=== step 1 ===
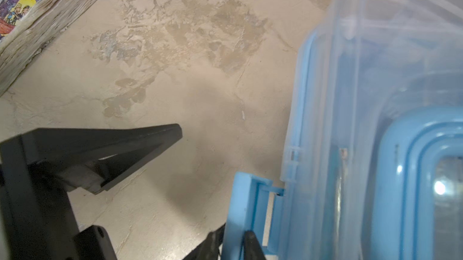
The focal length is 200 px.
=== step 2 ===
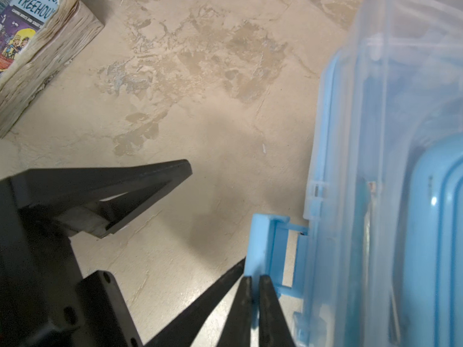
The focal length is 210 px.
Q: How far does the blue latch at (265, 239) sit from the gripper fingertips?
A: Right now, the blue latch at (265, 239) is 0.8 in from the gripper tips.
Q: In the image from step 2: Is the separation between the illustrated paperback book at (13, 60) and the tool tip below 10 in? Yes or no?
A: no
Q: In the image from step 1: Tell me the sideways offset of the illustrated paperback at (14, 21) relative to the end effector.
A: With respect to the gripper tips, the lateral displacement of the illustrated paperback at (14, 21) is 11.1 in left.
